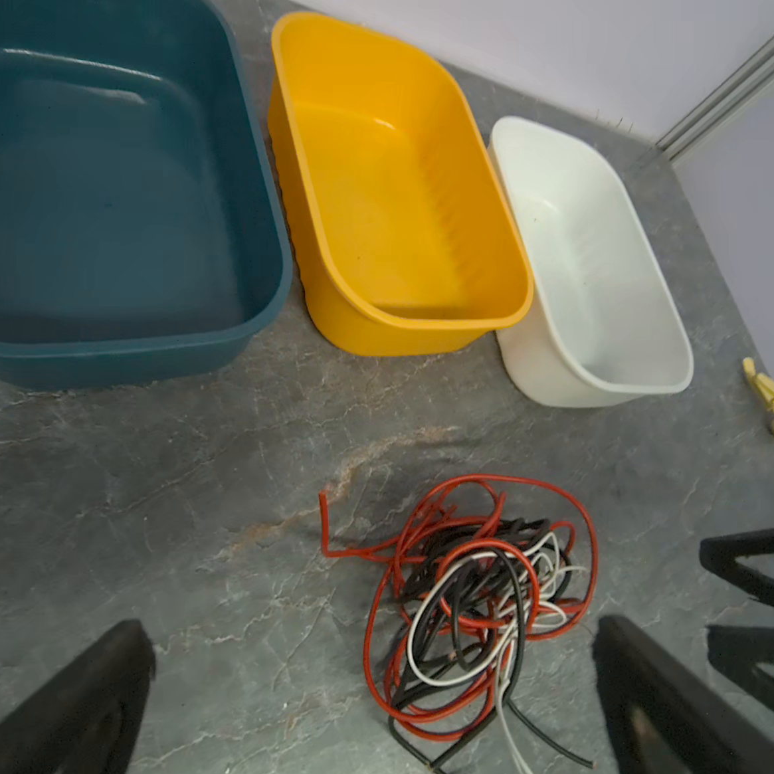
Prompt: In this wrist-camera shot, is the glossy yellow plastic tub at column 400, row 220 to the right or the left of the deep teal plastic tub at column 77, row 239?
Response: Right.

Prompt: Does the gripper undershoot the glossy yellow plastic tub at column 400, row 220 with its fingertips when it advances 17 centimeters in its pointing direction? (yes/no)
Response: Yes.

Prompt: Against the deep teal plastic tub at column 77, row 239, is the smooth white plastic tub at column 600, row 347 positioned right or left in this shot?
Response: Right.

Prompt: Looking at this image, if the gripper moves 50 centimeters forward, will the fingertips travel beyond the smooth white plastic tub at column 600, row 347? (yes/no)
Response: Yes.

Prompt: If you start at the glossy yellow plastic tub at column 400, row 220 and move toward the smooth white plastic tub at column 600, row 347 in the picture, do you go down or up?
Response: Down.

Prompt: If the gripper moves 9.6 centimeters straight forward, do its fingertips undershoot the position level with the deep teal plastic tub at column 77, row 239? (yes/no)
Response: Yes.

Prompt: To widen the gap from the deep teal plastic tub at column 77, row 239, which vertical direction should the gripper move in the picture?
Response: Down.

